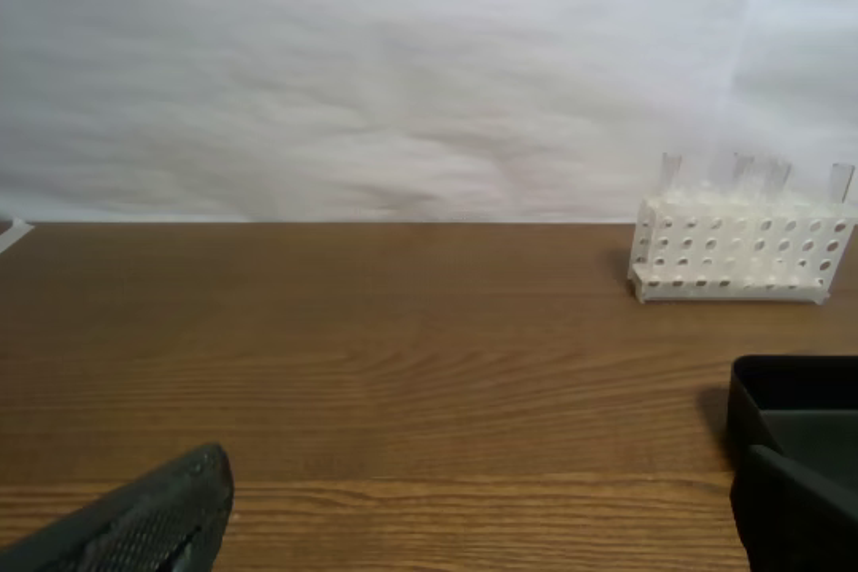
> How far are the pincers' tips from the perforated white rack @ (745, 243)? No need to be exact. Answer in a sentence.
The straight-line distance between the gripper tips and the perforated white rack @ (745, 243) is 443 mm.
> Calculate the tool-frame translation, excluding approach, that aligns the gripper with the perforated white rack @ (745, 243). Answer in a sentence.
The alignment correction needed for the perforated white rack @ (745, 243) in gripper coordinates is 216 mm to the right and 97 mm down.
